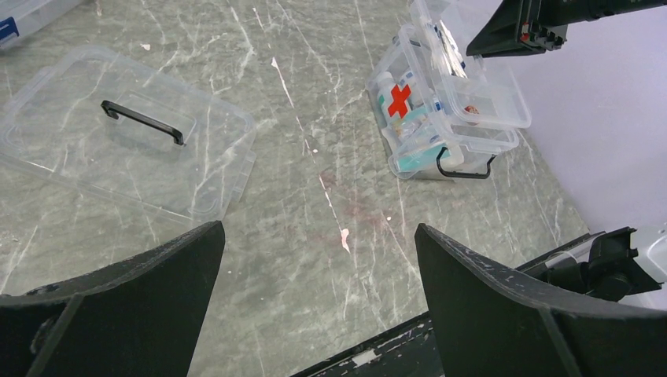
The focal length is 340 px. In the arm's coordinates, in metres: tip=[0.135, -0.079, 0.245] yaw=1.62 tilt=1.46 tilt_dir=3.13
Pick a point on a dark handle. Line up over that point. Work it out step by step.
Dark handle: at (112, 107)
Spot straight below the gripper: (216, 322)
Error right in the picture ≈ -0.143 m
Error up in the picture ≈ 0.177 m
Picture right, in the arm's axes = (cos(yaw), sin(yaw)) = (cos(1.62), sin(1.62)) = (-0.049, 0.999)
Picture up, in the arm's axes = (-sin(yaw), cos(yaw)) = (-0.999, -0.049)
Move = error right * picture right + error up * picture up = -0.143 * (-0.049, 0.999) + 0.177 * (-0.999, -0.049) = (-0.170, -0.152) m
New position = tip + move = (0.135, -0.079) + (-0.170, -0.152) = (-0.035, -0.231) m
Distance to move = sqrt((-0.170)^2 + (-0.152)^2) = 0.228 m
Lined up before moving (within 0.02 m)? 0.228 >= 0.02, so no
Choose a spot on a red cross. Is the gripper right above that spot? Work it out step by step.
Red cross: at (399, 94)
Spot straight below the gripper: (216, 322)
Error right in the picture ≈ 0.197 m
Error up in the picture ≈ 0.337 m
Picture right, in the arm's axes = (cos(yaw), sin(yaw)) = (cos(1.62), sin(1.62)) = (-0.049, 0.999)
Picture up, in the arm's axes = (-sin(yaw), cos(yaw)) = (-0.999, -0.049)
Move = error right * picture right + error up * picture up = 0.197 * (-0.049, 0.999) + 0.337 * (-0.999, -0.049) = (-0.346, 0.180) m
New position = tip + move = (0.135, -0.079) + (-0.346, 0.180) = (-0.211, 0.101) m
Distance to move = sqrt((-0.346)^2 + 0.180^2) = 0.390 m
Lined up (within 0.02 m)? 0.390 >= 0.02, so no
